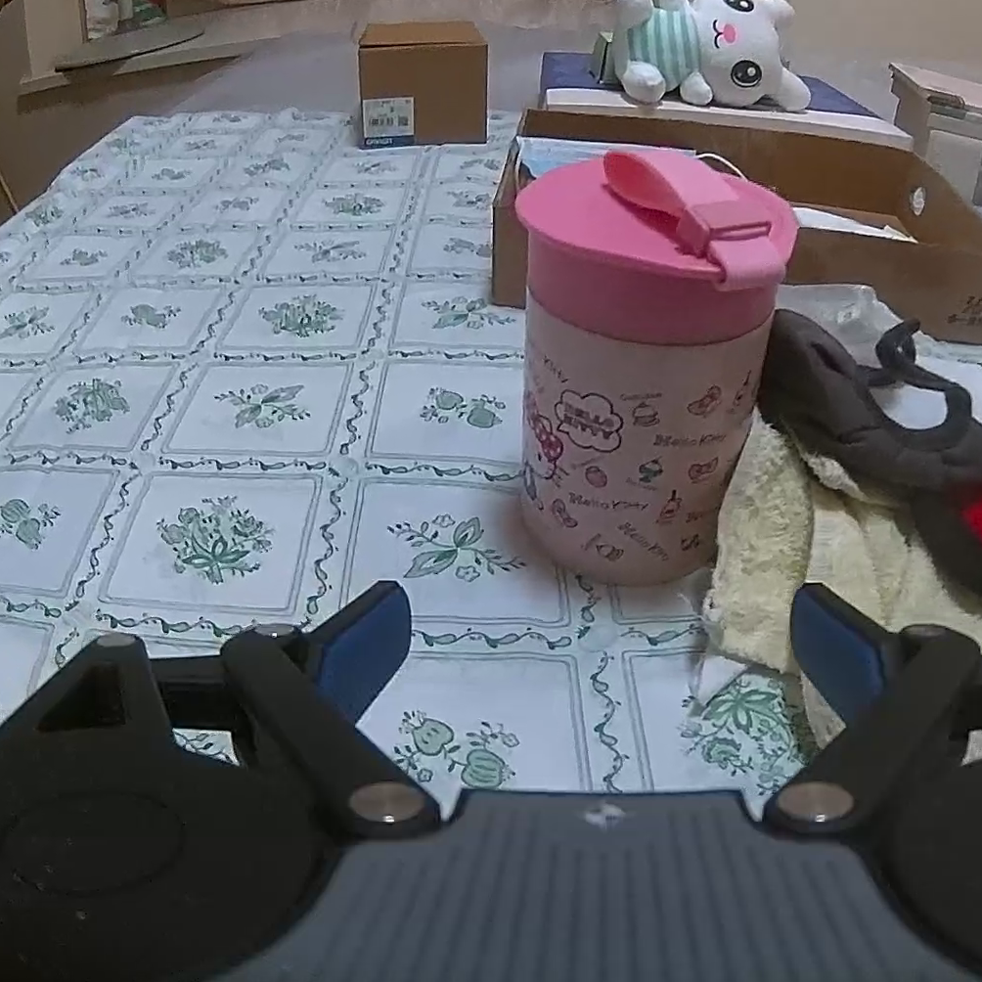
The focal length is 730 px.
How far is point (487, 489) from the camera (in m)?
0.300
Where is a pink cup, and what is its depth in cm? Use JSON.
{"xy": [656, 257], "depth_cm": 19.3}
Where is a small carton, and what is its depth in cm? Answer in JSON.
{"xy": [423, 72], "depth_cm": 60.5}
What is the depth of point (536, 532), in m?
0.281
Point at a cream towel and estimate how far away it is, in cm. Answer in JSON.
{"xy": [797, 522], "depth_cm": 25.5}
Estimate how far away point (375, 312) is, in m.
0.399
